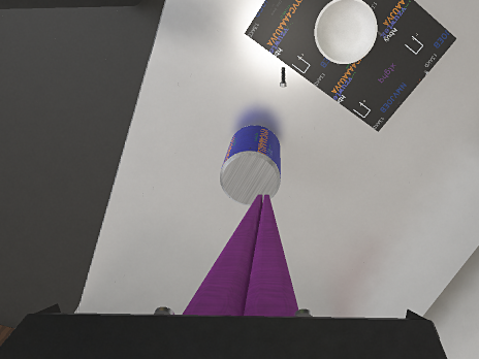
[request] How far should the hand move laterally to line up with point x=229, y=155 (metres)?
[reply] left by 0.065
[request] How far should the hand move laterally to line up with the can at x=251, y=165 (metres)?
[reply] left by 0.038
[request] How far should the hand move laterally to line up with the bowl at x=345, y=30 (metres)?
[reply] right by 0.077
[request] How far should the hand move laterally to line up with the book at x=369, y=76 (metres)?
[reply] right by 0.113
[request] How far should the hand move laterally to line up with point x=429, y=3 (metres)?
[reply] right by 0.186
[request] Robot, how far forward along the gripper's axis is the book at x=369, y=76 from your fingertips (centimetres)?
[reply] 35.4
